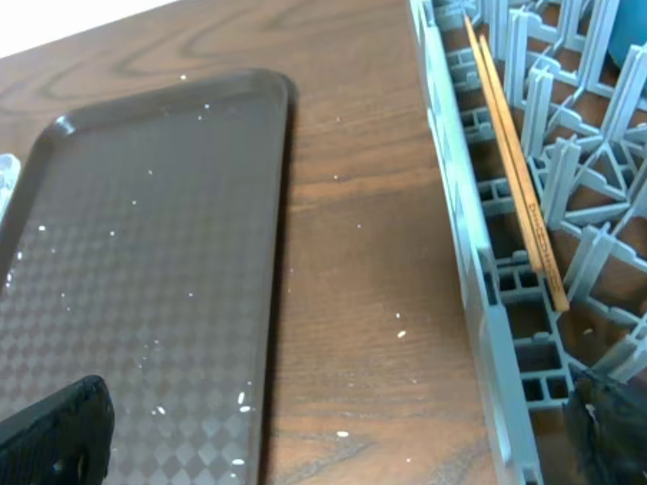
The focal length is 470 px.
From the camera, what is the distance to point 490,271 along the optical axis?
0.23m

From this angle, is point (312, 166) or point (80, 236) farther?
point (80, 236)

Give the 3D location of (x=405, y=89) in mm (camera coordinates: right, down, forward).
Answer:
(73, -135, 410)

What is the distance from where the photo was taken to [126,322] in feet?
1.26

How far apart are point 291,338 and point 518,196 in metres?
0.18

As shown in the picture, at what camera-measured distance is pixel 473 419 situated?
0.28 m

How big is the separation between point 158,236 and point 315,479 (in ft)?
0.80

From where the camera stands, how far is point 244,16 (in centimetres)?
52.8

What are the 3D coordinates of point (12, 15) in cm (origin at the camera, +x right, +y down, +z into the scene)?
(-40.1, -29.3, 60.2)

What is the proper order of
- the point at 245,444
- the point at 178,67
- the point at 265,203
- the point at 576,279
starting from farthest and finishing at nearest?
the point at 178,67 > the point at 265,203 > the point at 245,444 > the point at 576,279

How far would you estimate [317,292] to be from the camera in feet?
1.14

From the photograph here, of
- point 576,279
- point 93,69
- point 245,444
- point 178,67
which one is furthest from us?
point 93,69

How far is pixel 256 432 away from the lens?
1.010ft

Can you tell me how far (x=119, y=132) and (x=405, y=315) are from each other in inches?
14.45

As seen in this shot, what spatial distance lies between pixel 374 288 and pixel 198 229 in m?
0.17

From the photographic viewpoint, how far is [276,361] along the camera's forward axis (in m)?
0.33

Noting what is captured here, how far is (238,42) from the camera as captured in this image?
509 millimetres

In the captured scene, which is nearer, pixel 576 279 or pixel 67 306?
pixel 576 279

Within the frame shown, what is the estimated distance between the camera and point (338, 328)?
1.083ft

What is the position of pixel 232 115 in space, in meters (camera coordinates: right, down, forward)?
(-0.088, -0.124, 0.456)

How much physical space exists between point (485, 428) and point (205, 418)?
7.40 inches

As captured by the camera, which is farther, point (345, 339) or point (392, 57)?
point (392, 57)

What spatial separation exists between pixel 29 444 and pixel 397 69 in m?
0.42
